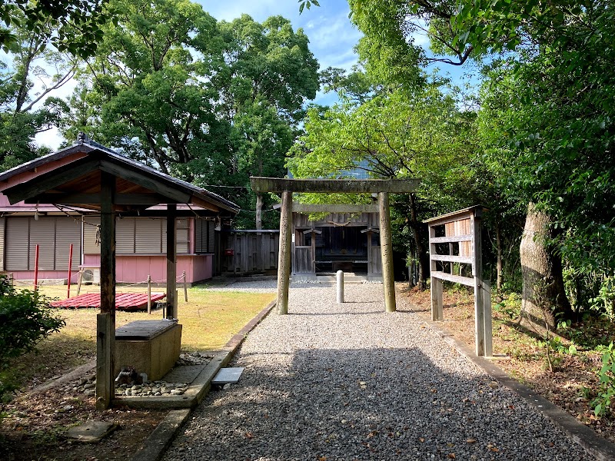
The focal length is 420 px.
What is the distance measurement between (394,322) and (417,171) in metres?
3.96

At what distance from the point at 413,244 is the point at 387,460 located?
41.6 ft

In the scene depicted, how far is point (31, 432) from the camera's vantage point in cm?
352

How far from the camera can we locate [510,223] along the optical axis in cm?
1000

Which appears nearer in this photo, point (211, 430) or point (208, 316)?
point (211, 430)

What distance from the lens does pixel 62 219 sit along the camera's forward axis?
16.8 meters

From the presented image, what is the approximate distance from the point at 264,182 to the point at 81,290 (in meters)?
9.03

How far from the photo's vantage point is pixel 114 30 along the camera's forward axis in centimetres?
2417

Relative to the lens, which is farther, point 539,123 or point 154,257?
point 154,257

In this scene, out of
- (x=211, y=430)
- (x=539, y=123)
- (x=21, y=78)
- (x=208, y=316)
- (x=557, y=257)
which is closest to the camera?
(x=211, y=430)

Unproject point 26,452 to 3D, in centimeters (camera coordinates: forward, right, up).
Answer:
(313, -210, -166)

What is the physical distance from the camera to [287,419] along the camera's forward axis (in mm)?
3959

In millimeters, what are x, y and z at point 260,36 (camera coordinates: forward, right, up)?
(30188, -3406, 13983)

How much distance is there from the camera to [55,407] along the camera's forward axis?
4137mm

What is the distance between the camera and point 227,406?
429 centimetres

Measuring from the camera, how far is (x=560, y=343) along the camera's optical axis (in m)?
6.26

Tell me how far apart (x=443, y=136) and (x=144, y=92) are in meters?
19.9

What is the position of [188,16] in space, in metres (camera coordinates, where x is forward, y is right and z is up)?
(26.56, -7.53, 13.57)

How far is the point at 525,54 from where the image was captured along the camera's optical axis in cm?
687

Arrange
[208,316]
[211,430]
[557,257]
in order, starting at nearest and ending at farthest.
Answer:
[211,430], [557,257], [208,316]

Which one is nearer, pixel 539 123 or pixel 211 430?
pixel 211 430

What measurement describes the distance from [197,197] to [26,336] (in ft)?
7.22

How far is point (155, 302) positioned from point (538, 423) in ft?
32.1
